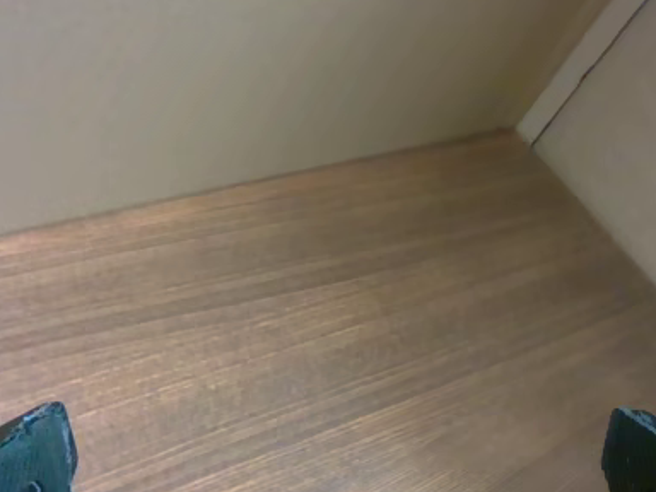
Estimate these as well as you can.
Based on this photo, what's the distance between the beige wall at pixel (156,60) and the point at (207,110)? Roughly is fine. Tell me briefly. Between the beige wall at pixel (156,60) and the point at (207,110), the distance is 7 centimetres.
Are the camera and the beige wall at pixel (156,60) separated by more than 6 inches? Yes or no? yes
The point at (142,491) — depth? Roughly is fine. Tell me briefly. The point at (142,491) lies at roughly 37 centimetres from the camera.
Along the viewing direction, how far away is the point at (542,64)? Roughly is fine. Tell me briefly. From where the picture was taken, the point at (542,64) is about 62 centimetres away.
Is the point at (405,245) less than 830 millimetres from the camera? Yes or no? yes
